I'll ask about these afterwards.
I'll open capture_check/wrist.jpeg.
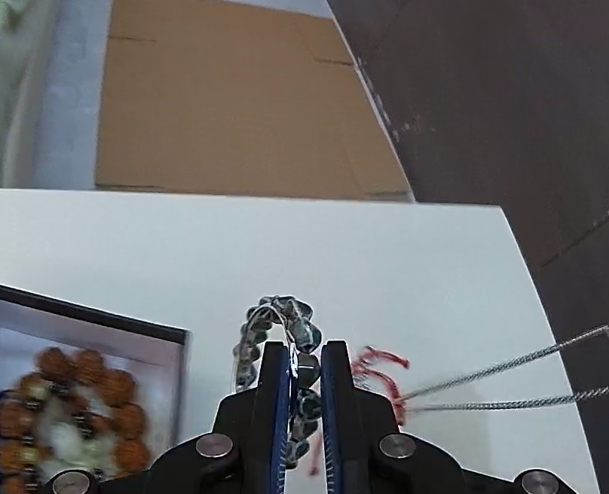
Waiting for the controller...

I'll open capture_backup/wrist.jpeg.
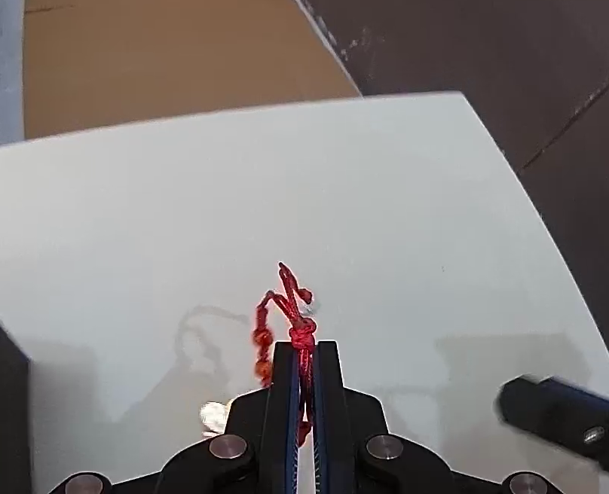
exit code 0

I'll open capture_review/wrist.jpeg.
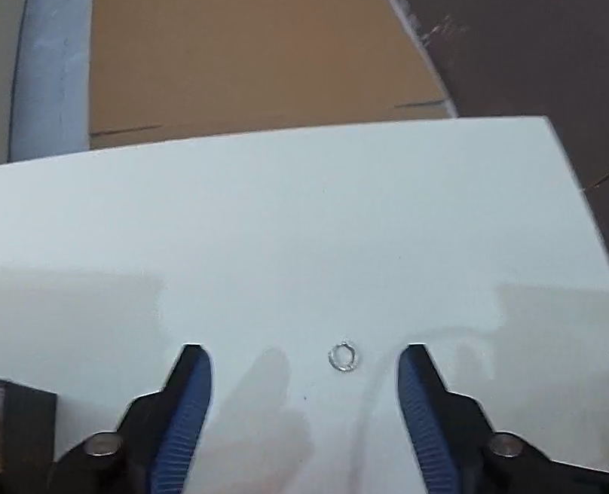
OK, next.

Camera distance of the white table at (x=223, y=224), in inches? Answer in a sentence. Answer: Along the camera's viewing axis, the white table at (x=223, y=224) is 8.4 inches out.
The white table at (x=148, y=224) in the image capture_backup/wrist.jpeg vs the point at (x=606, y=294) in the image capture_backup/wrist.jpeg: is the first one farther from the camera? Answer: no
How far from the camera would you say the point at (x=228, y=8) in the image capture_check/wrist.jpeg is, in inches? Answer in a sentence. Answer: The camera is separated from the point at (x=228, y=8) in the image capture_check/wrist.jpeg by 46.9 inches.
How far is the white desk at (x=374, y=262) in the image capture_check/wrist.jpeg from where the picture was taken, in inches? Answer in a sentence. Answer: The z-distance from the camera to the white desk at (x=374, y=262) in the image capture_check/wrist.jpeg is 13.3 inches.
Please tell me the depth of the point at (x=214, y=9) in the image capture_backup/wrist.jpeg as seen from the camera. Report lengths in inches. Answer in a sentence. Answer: The range from the camera to the point at (x=214, y=9) in the image capture_backup/wrist.jpeg is 38.6 inches.
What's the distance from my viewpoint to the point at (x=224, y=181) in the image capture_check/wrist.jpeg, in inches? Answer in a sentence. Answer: The distance between the lens and the point at (x=224, y=181) in the image capture_check/wrist.jpeg is 35.0 inches.
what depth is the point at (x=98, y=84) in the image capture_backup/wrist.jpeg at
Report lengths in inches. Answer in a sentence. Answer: From where the picture was taken, the point at (x=98, y=84) in the image capture_backup/wrist.jpeg is about 30.9 inches away.
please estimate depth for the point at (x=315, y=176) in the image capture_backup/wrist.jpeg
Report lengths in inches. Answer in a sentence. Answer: The estimated depth of the point at (x=315, y=176) in the image capture_backup/wrist.jpeg from the camera is 10.1 inches.
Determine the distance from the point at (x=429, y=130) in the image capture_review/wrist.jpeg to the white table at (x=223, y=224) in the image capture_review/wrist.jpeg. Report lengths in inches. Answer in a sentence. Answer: The direct distance between the point at (x=429, y=130) in the image capture_review/wrist.jpeg and the white table at (x=223, y=224) in the image capture_review/wrist.jpeg works out to 5.3 inches.
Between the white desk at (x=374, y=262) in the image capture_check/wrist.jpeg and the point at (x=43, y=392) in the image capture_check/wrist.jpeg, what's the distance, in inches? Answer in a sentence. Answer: The straight-line distance between the white desk at (x=374, y=262) in the image capture_check/wrist.jpeg and the point at (x=43, y=392) in the image capture_check/wrist.jpeg is 9.3 inches.
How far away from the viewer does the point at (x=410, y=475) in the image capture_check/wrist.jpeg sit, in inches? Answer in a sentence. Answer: The point at (x=410, y=475) in the image capture_check/wrist.jpeg has a depth from the camera of 2.8 inches.
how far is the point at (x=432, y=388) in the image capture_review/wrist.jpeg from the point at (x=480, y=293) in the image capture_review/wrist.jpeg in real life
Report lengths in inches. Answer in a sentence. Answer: Going straight from the point at (x=480, y=293) in the image capture_review/wrist.jpeg to the point at (x=432, y=388) in the image capture_review/wrist.jpeg covers 5.8 inches.
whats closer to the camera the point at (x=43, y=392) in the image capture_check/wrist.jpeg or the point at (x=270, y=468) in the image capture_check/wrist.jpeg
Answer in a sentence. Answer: Between the point at (x=43, y=392) in the image capture_check/wrist.jpeg and the point at (x=270, y=468) in the image capture_check/wrist.jpeg, the one that comes first in depth is the point at (x=270, y=468) in the image capture_check/wrist.jpeg.
